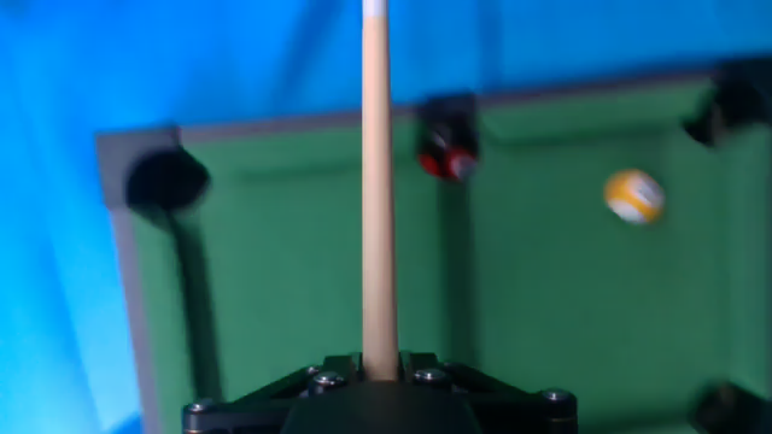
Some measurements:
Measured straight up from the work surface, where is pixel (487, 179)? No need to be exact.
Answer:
0 cm
